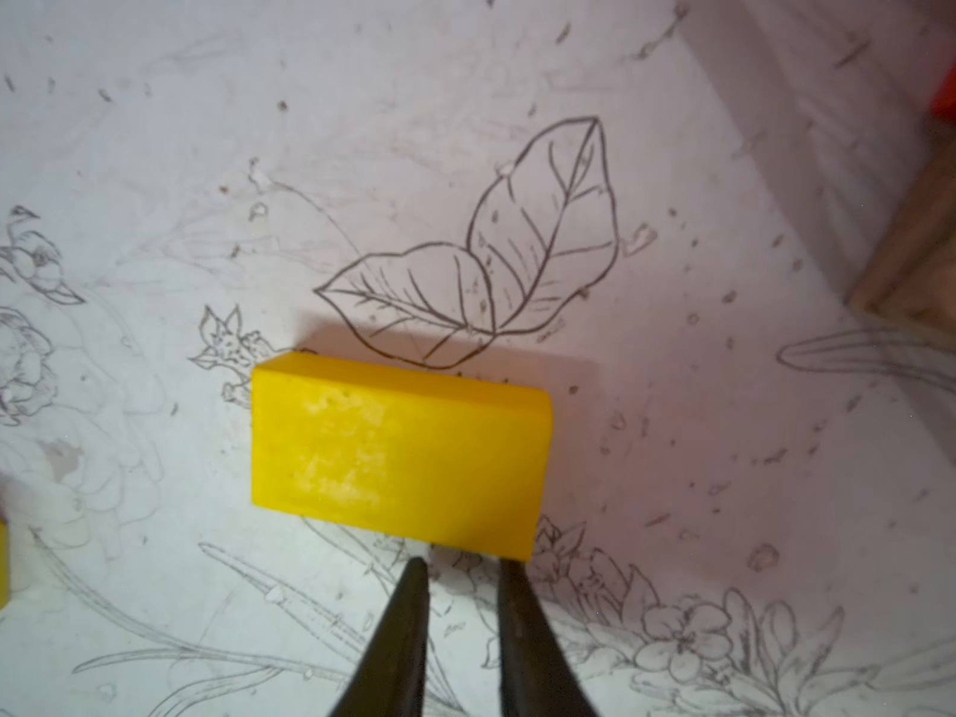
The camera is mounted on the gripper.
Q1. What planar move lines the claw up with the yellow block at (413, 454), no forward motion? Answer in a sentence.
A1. Before approaching the yellow block at (413, 454), the arm must first move 1.0 cm left and 3.6 cm up.

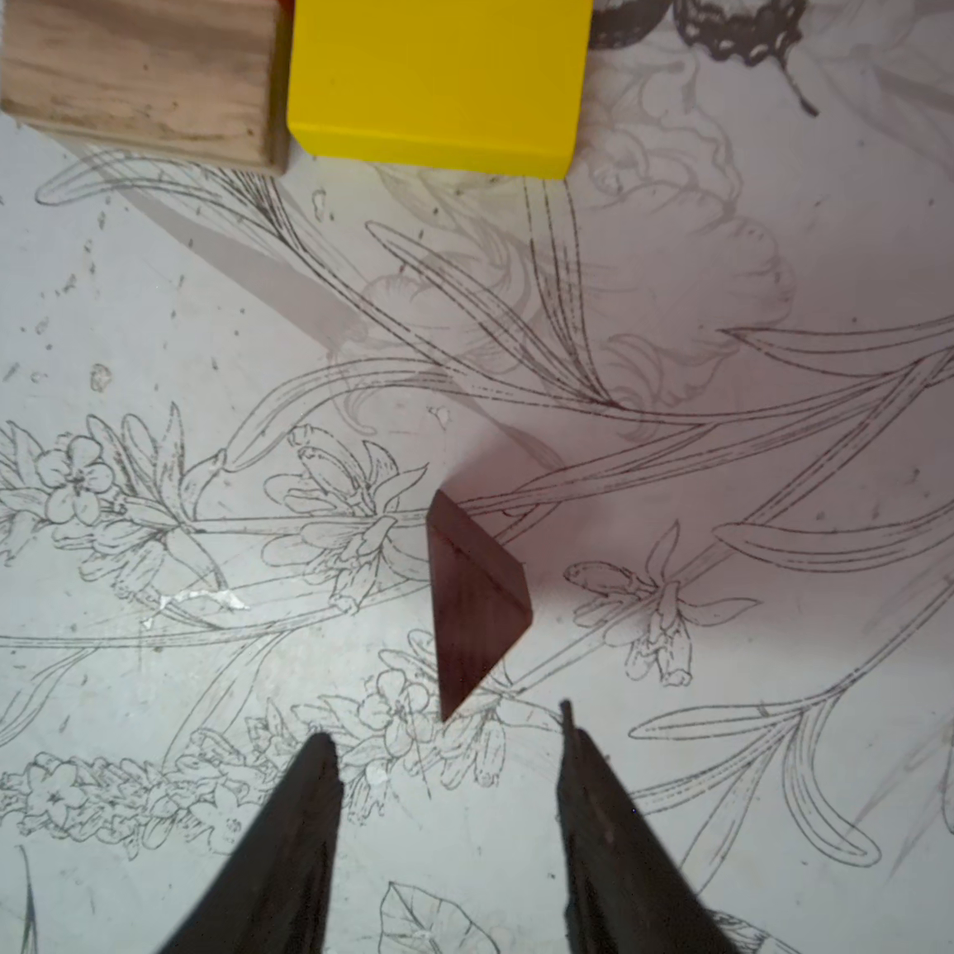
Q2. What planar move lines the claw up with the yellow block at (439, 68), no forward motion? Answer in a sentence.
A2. Before approaching the yellow block at (439, 68), the arm must first move 0.2 cm left and 10.2 cm up.

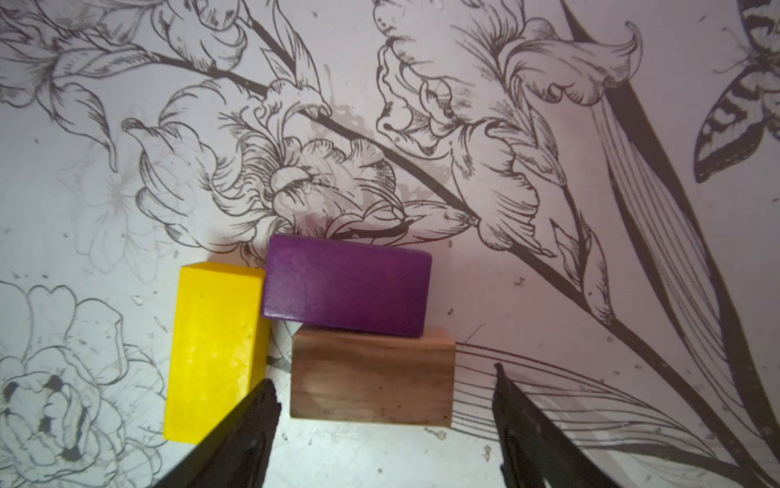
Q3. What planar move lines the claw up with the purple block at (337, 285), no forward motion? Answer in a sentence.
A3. Before approaching the purple block at (337, 285), the arm must first move 1.8 cm left and 2.9 cm up.

